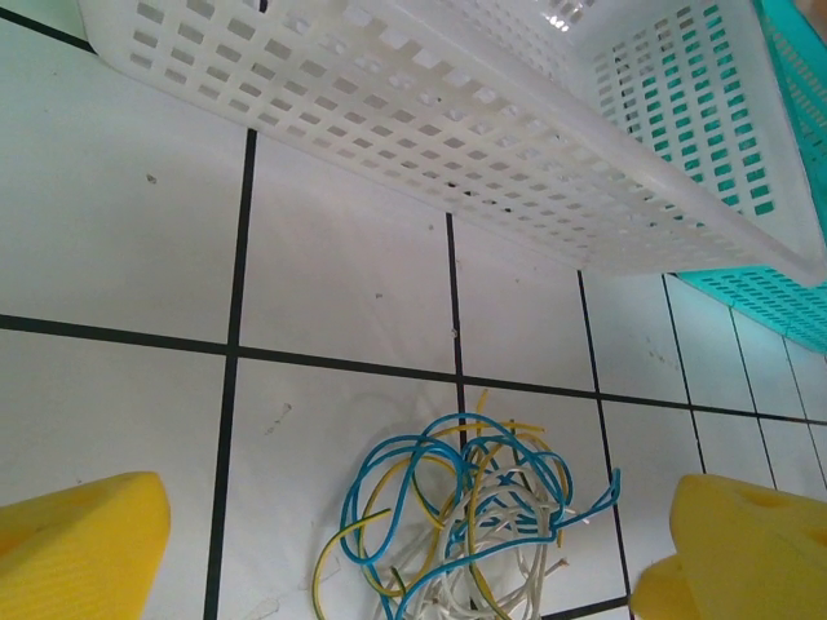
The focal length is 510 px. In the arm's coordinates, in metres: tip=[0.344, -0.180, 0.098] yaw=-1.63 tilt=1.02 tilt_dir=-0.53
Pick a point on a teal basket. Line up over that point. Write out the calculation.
Teal basket: pixel (791, 309)
Spot straight below the gripper: (248, 511)
Error right in the picture: about 0.385 m
Error up in the picture: about 0.150 m
Picture right, in the arm's axes = (cos(yaw), sin(yaw)) = (cos(-1.63), sin(-1.63)) = (-0.059, -0.998)
Picture up, in the arm's axes = (-sin(yaw), cos(yaw)) = (0.998, -0.059)
Move = error right * picture right + error up * picture up = 0.385 * (-0.059, -0.998) + 0.150 * (0.998, -0.059) = (0.127, -0.393) m
Goal = tip + move = (0.344, -0.180) + (0.127, -0.393) = (0.471, -0.573) m
Length of the move = sqrt(0.127^2 + (-0.393)^2) = 0.413 m
Already lined up (within 0.02 m)? 0.413 >= 0.02, so no
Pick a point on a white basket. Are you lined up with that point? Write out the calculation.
White basket: pixel (481, 102)
Spot straight below the gripper: (248, 511)
Error right in the picture: about 0.023 m
Error up in the picture: about 0.109 m
Picture right, in the arm's axes = (cos(yaw), sin(yaw)) = (cos(-1.63), sin(-1.63)) = (-0.059, -0.998)
Picture up, in the arm's axes = (-sin(yaw), cos(yaw)) = (0.998, -0.059)
Move = error right * picture right + error up * picture up = 0.023 * (-0.059, -0.998) + 0.109 * (0.998, -0.059) = (0.107, -0.029) m
Goal = tip + move = (0.344, -0.180) + (0.107, -0.029) = (0.451, -0.209) m
Length of the move = sqrt(0.107^2 + (-0.029)^2) = 0.111 m
Lined up (within 0.02 m)? 0.111 >= 0.02, so no
